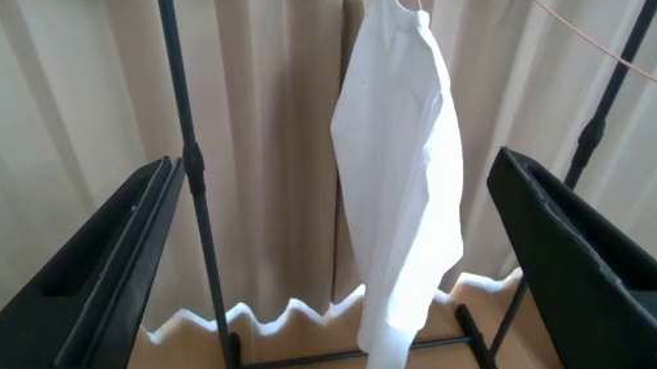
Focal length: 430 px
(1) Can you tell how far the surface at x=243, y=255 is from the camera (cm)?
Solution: Roughly 121.9 centimeters
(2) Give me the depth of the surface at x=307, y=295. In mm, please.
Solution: Roughly 1361 millimeters
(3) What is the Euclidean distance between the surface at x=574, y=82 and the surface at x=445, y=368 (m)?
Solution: Roughly 0.863 meters
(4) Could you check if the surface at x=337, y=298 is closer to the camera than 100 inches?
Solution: Yes
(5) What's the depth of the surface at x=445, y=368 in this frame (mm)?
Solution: Roughly 1289 millimeters
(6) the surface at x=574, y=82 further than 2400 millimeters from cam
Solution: No
